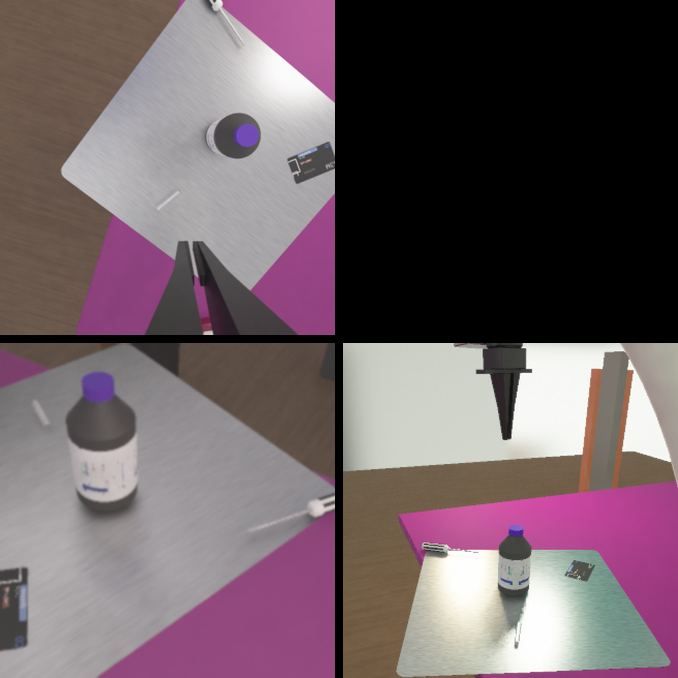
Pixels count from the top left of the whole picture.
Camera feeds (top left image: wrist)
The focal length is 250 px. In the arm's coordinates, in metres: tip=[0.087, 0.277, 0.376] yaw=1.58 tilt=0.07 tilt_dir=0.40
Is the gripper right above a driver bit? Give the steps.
Driver bit: pixel (168, 199)
Where the gripper would land: (173, 170)
Offset right in the picture ≈ -0.010 m
Offset up in the picture ≈ -0.056 m
Picture right, in the arm's axes = (cos(yaw), sin(yaw)) = (cos(1.58), sin(1.58)) = (-0.009, 1.000)
Picture up, in the arm's axes = (-sin(yaw), cos(yaw)) = (-1.000, -0.009)
Move = offset right × picture right + offset up × picture up = -0.010 × (-0.009, 1.000) + (-0.056) × (-1.000, -0.009) = (0.056, -0.009) m
Goal = tip + move = (0.087, 0.277) + (0.056, -0.009) = (0.143, 0.268) m
Length of the move = √(0.056² + (-0.009)²) = 0.057 m
Lined up (within 0.02 m)? 0.057 ≥ 0.02, so no
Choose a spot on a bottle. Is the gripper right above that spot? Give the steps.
Bottle: pixel (234, 135)
Where the gripper would land: (173, 170)
Offset right in the picture ≈ 0.080 m
Offset up in the picture ≈ 0.063 m
Picture right, in the arm's axes = (cos(yaw), sin(yaw)) = (cos(1.58), sin(1.58)) = (-0.009, 1.000)
Picture up, in the arm's axes = (-sin(yaw), cos(yaw)) = (-1.000, -0.009)
Move = offset right × picture right + offset up × picture up = 0.080 × (-0.009, 1.000) + 0.063 × (-1.000, -0.009) = (-0.064, 0.079) m
Goal = tip + move = (0.087, 0.277) + (-0.064, 0.079) = (0.023, 0.356) m
Length of the move = √((-0.064)² + 0.079²) = 0.102 m
Lined up (within 0.02 m)? 0.102 ≥ 0.02, so no
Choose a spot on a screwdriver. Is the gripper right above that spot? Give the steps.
Screwdriver: pixel (217, 7)
Where the gripper would land: (173, 170)
Offset right in the picture ≈ 0.076 m
Offset up in the picture ≈ 0.286 m
Picture right, in the arm's axes = (cos(yaw), sin(yaw)) = (cos(1.58), sin(1.58)) = (-0.009, 1.000)
Picture up, in the arm's axes = (-sin(yaw), cos(yaw)) = (-1.000, -0.009)
Move = offset right × picture right + offset up × picture up = 0.076 × (-0.009, 1.000) + 0.286 × (-1.000, -0.009) = (-0.287, 0.073) m
Goal = tip + move = (0.087, 0.277) + (-0.287, 0.073) = (-0.200, 0.350) m
Length of the move = √((-0.287)² + 0.073²) = 0.296 m
Lined up (within 0.02 m)? 0.296 ≥ 0.02, so no
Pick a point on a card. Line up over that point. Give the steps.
Card: pixel (312, 162)
Where the gripper would land: (173, 170)
Offset right in the picture ≈ 0.266 m
Offset up in the picture ≈ 0.015 m
Picture right, in the arm's axes = (cos(yaw), sin(yaw)) = (cos(1.58), sin(1.58)) = (-0.009, 1.000)
Picture up, in the arm's axes = (-sin(yaw), cos(yaw)) = (-1.000, -0.009)
Move = offset right × picture right + offset up × picture up = 0.266 × (-0.009, 1.000) + 0.015 × (-1.000, -0.009) = (-0.017, 0.266) m
Goal = tip + move = (0.087, 0.277) + (-0.017, 0.266) = (0.070, 0.543) m
Length of the move = √((-0.017)² + 0.266²) = 0.267 m
Lined up already (within 0.02 m)? 0.267 ≥ 0.02, so no
